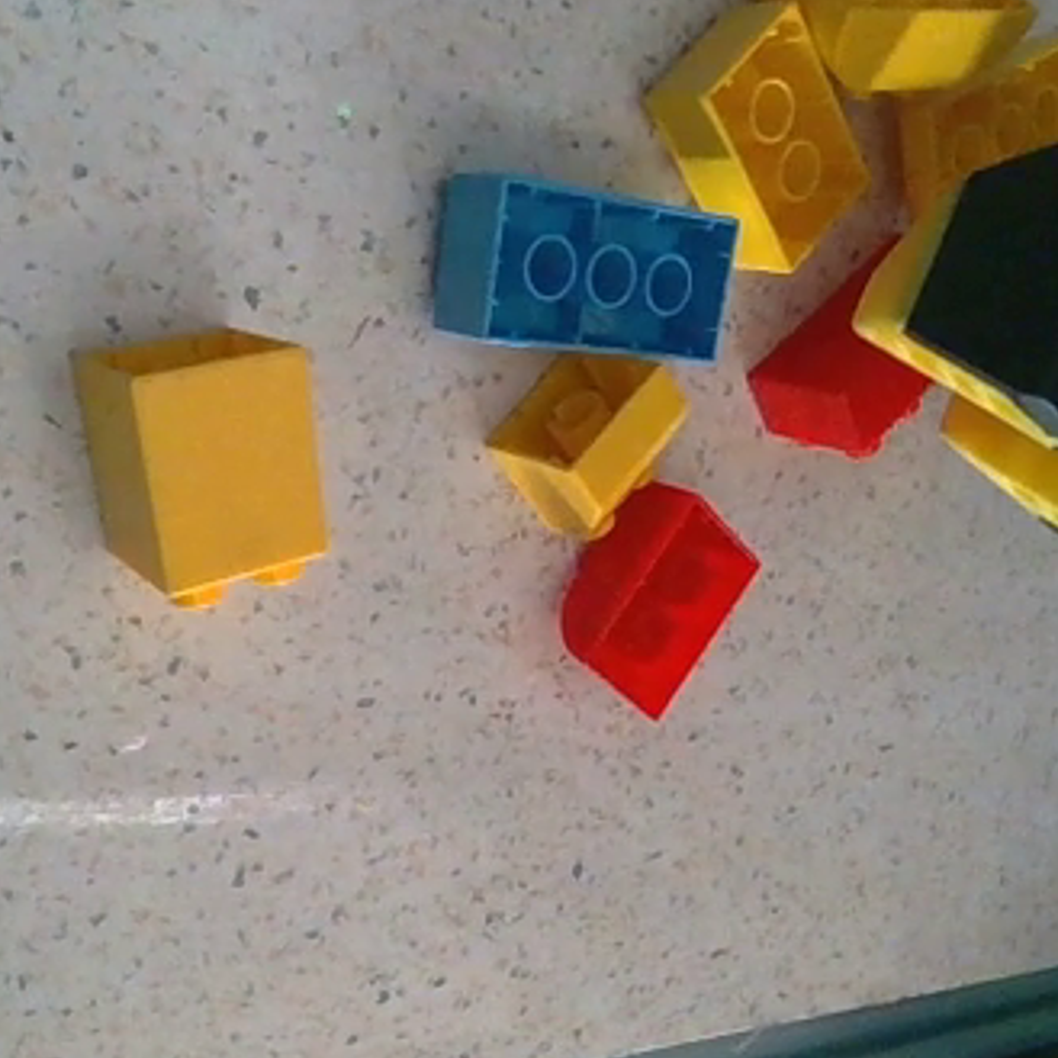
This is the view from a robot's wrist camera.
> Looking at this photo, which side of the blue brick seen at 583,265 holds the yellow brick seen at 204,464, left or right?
left
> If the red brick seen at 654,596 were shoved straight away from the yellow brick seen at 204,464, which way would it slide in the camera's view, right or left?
right
